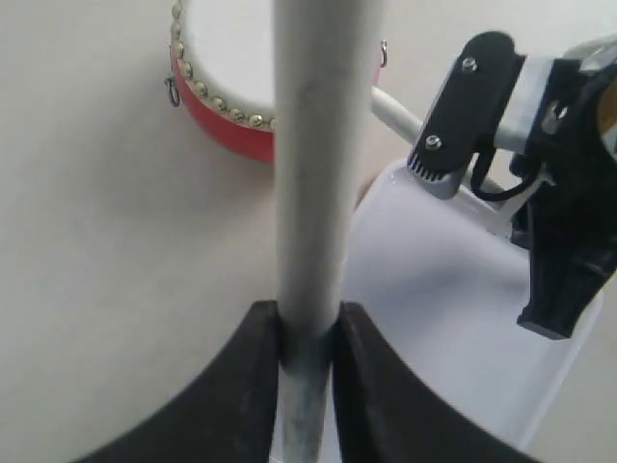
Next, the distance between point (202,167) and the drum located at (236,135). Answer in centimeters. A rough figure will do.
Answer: Estimated: 8 centimeters.
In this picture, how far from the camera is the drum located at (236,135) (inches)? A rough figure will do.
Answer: The drum located at (236,135) sits about 12 inches away.
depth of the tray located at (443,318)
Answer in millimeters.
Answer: 367 millimeters or so.
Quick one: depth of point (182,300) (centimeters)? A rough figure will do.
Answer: That's 36 centimeters.
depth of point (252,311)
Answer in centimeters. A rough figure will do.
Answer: Maybe 11 centimeters.
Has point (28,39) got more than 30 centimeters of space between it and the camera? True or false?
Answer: true
